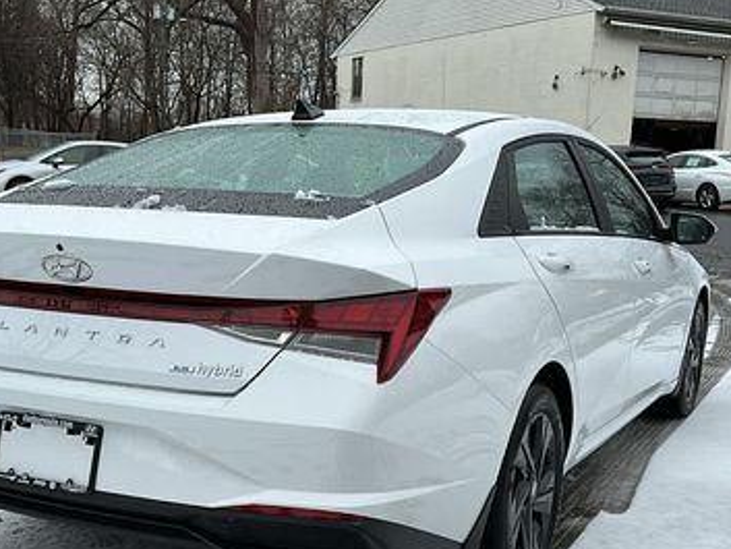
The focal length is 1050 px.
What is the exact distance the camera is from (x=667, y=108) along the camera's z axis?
3062 cm

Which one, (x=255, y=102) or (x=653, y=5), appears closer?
(x=653, y=5)

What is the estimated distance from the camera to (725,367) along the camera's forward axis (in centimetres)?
718

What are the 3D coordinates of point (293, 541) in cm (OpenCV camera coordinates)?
(-18, 67, 260)

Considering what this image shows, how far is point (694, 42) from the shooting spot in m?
30.4

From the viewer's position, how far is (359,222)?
284 cm

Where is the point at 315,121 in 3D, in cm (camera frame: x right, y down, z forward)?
(-19, -57, 399)

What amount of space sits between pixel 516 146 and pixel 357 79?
38.3 metres

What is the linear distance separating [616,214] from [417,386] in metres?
2.14

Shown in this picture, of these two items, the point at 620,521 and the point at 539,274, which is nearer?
the point at 539,274

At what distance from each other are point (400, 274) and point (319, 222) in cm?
26

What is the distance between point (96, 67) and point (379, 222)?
71.5 m

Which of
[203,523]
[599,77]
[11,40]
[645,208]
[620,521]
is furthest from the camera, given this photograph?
[11,40]

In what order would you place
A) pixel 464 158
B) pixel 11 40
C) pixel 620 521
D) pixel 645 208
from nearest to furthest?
pixel 464 158, pixel 620 521, pixel 645 208, pixel 11 40

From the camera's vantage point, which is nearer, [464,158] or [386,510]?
[386,510]

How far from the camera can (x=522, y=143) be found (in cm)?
385

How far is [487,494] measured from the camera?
9.94 ft

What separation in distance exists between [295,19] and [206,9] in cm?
1365

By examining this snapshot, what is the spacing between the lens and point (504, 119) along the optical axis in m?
3.99

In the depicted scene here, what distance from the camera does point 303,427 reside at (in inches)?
100

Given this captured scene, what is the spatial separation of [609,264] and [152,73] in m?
57.1

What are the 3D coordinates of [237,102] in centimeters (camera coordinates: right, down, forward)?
(-902, -1198, 7457)

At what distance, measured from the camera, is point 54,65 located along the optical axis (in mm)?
66498
